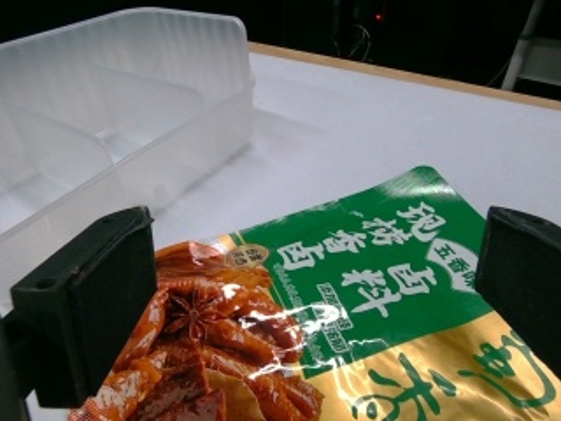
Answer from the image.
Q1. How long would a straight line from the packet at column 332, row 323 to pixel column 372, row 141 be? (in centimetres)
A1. 18.7

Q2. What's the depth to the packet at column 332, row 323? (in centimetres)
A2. 17.3

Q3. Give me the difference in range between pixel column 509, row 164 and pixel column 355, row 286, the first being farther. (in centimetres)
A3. 9.6

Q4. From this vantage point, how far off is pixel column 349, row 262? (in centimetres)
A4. 20.1

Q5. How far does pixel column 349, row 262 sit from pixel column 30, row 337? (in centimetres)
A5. 15.9

